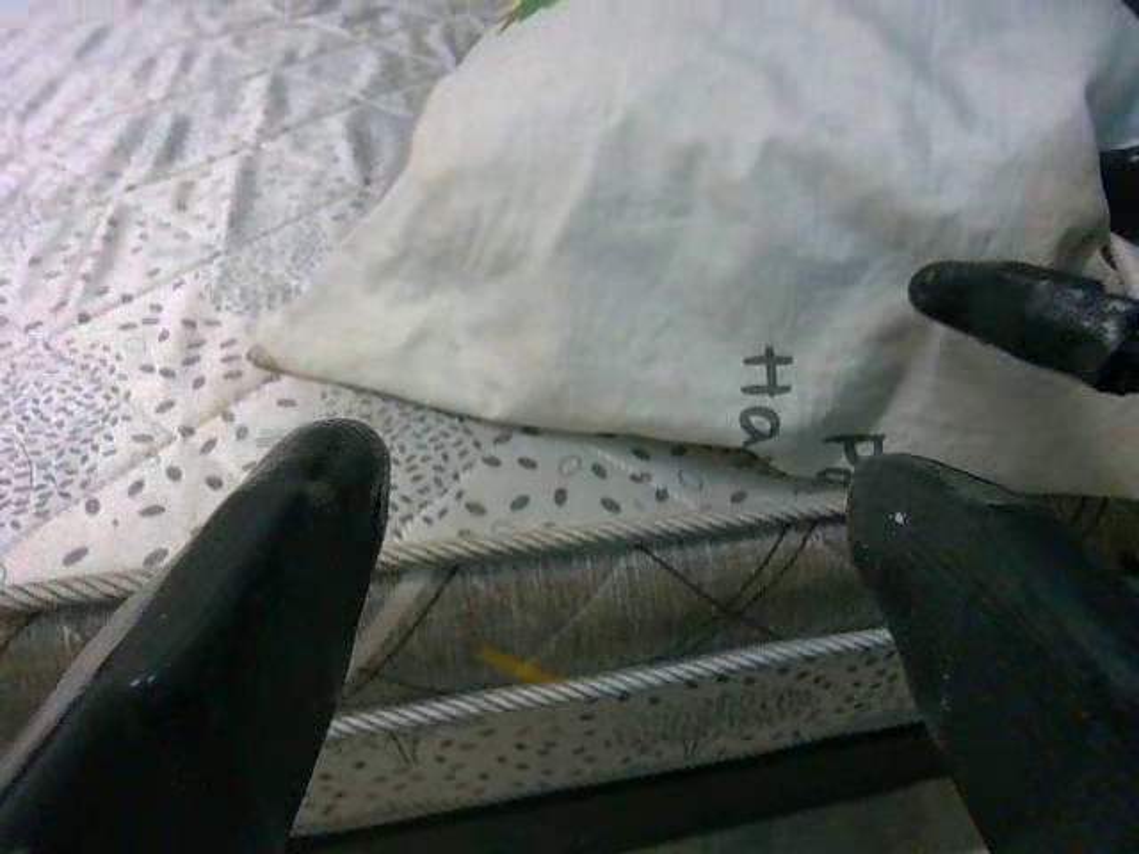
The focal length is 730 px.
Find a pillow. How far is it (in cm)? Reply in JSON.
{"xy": [662, 214], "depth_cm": 26.2}
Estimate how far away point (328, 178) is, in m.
0.45
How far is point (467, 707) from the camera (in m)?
0.29
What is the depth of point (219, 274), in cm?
37.2
